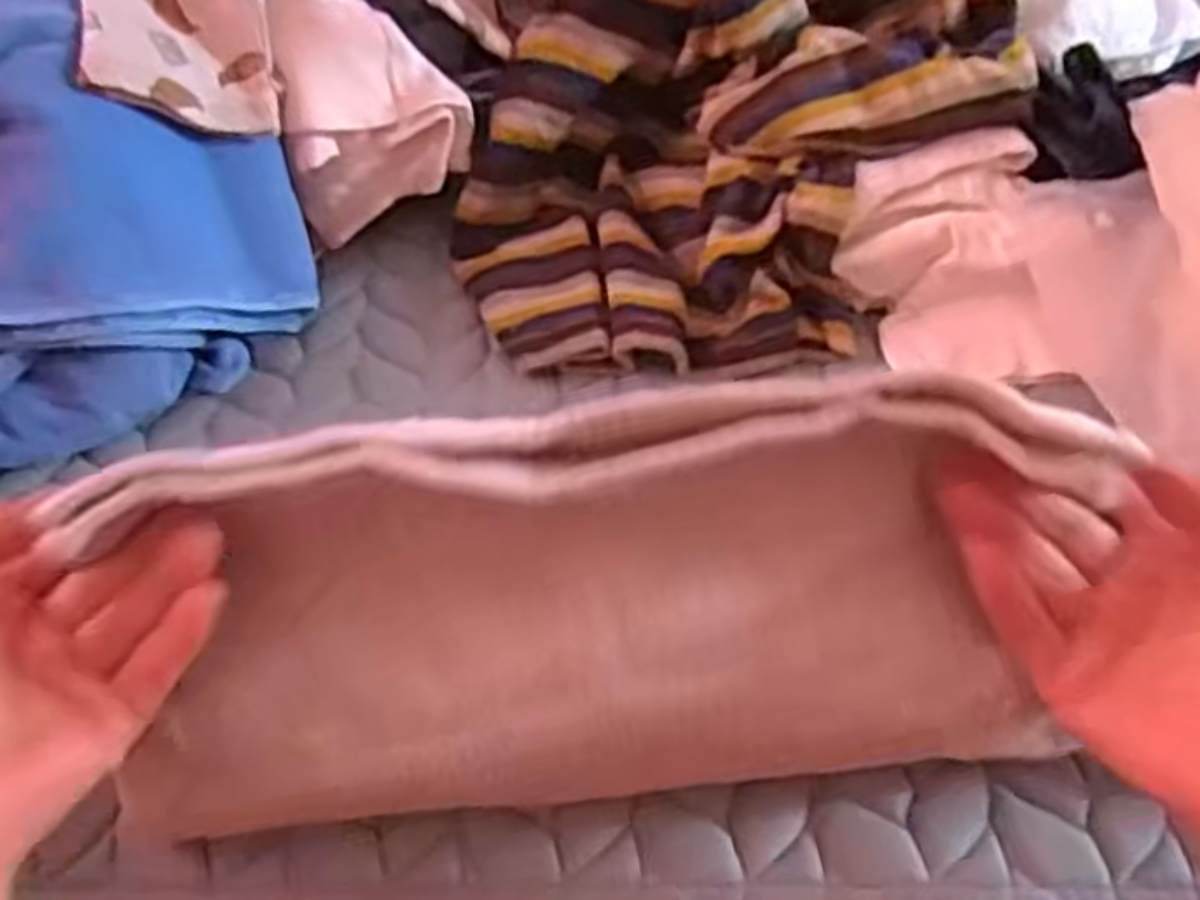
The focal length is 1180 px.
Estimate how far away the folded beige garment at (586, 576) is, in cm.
35.7
